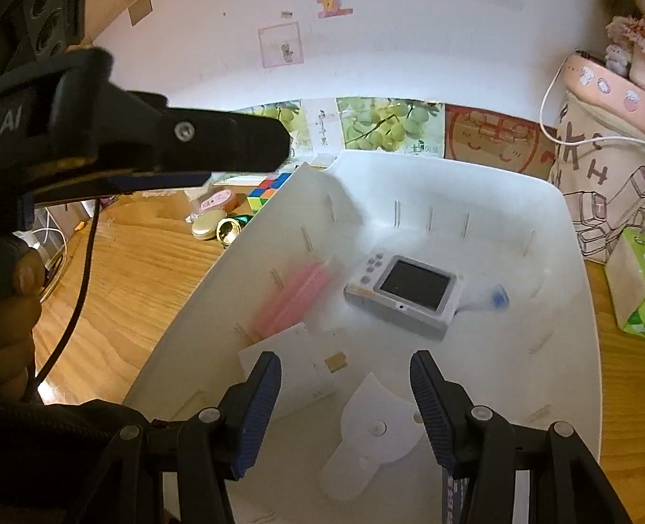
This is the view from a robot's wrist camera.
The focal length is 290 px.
How far from the camera would you say the spot at 134,237 is? Reply in plain English.

About 43.0 centimetres from the camera.

If I'm looking through this camera, how far away is the dark screen @ 406,289? Reply in plain English.

22.5 centimetres from the camera.

The white plastic bin @ 573,241 is how far from the camera? Reply in plain English.

Estimated at 14.8 centimetres.

Which is farther out, the spot at 352,393 or the spot at 517,130? Reply in plain English.

That would be the spot at 517,130.

What is the distance between the camera and the spot at 313,349? Reply in plain English.

Approximately 19.6 centimetres.

In this picture, how far from the camera is the spot at 456,131? Reply in plain English.

About 34.9 centimetres.

